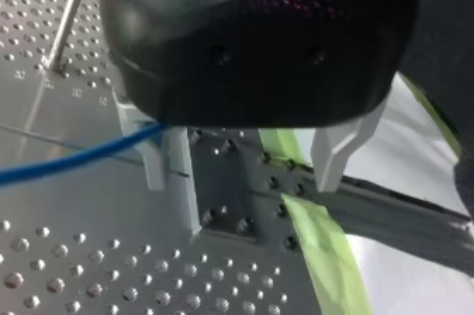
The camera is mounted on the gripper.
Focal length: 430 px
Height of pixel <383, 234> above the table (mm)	0
